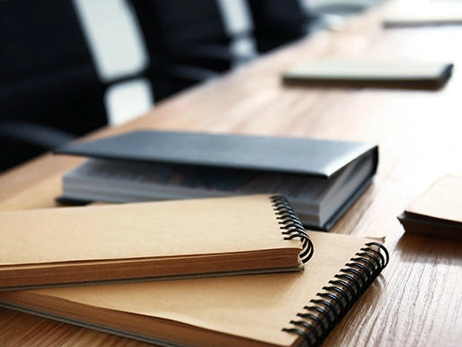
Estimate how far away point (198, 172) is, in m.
0.615
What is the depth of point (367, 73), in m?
1.135
